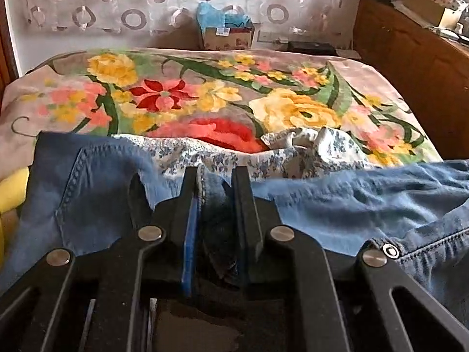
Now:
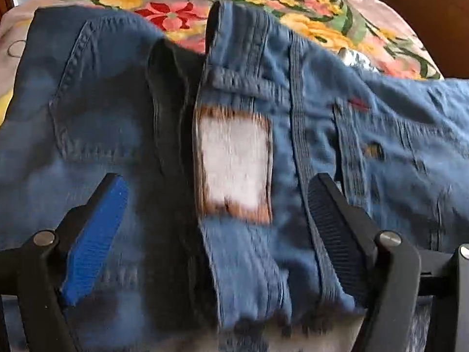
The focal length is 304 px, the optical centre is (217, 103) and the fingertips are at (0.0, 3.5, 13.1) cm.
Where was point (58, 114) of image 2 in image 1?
[63, 221]
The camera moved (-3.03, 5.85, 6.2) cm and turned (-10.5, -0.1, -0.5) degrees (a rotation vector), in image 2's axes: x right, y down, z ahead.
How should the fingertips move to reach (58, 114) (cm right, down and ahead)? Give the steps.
Match in image 1: (63, 221)
Lens distortion: too large to triangulate
Depth by eye ≈ 19.2 cm
Right of the camera ≈ -11.1 cm
Down from the camera ≈ 0.7 cm
Offset = (right, down, depth) − fingertips = (-11.1, 0.7, 19.2) − (0.0, 3.5, 13.1) = (-11.1, -2.8, 6.1) cm
Between the fingers? no
